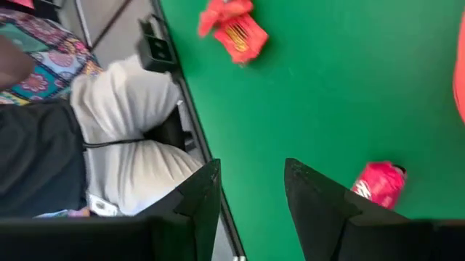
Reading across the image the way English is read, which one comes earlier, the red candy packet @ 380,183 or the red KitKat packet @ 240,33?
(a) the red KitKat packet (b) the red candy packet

a

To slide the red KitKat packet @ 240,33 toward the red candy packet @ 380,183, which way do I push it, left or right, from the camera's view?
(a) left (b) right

b

